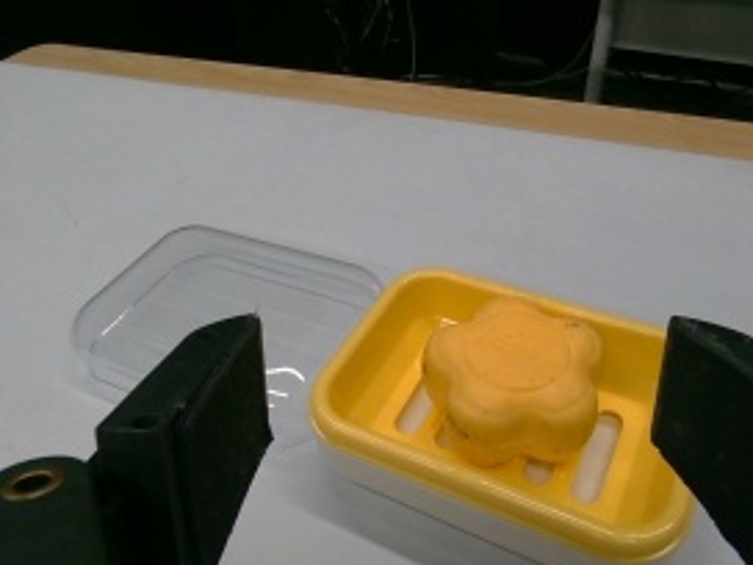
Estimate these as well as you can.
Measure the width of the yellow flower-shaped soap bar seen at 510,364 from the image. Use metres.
0.056m
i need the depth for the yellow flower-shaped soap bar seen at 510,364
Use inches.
8.0in
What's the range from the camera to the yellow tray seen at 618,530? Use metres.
0.171m
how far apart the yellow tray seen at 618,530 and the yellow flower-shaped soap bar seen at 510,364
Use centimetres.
6.1cm
